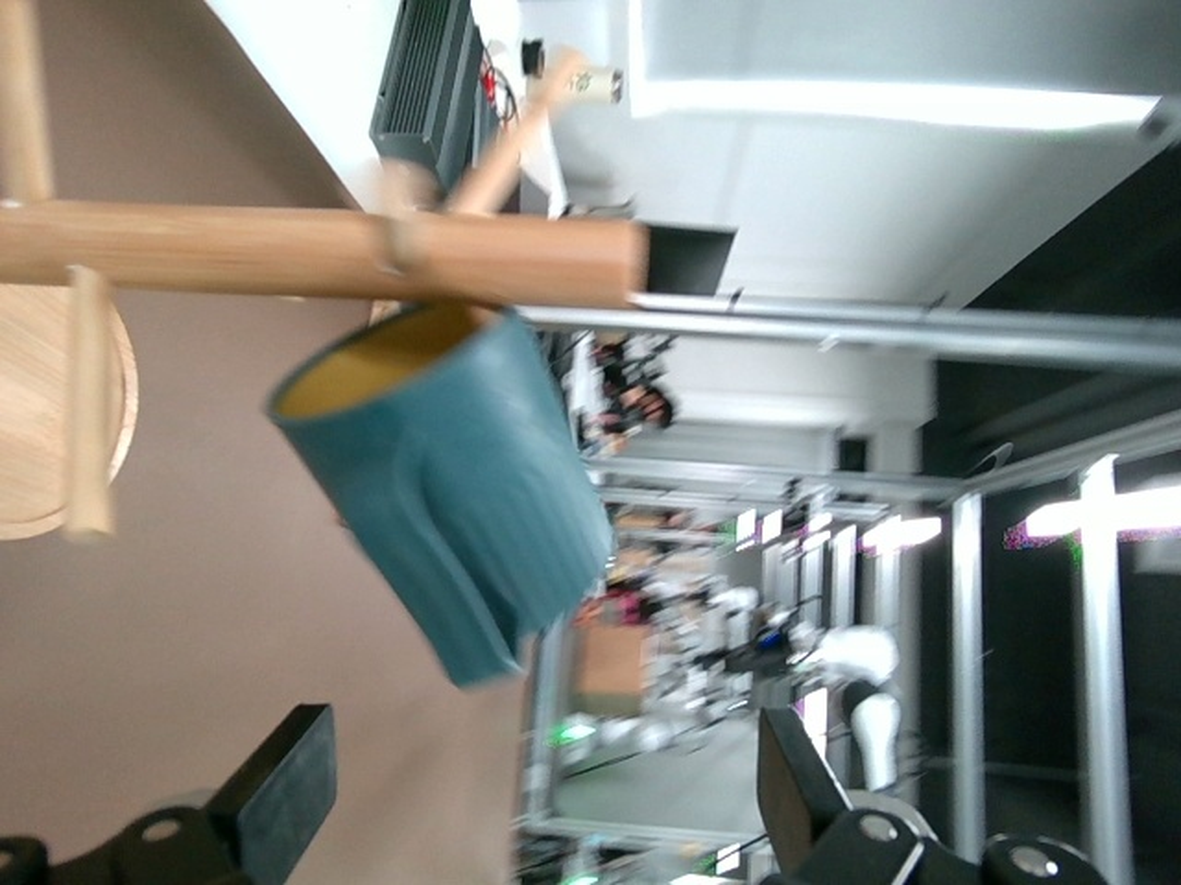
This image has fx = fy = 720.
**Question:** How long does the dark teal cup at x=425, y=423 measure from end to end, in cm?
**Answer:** 10.4 cm

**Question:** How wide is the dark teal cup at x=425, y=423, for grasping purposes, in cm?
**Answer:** 6.3 cm

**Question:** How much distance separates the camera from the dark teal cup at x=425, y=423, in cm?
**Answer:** 17.0 cm

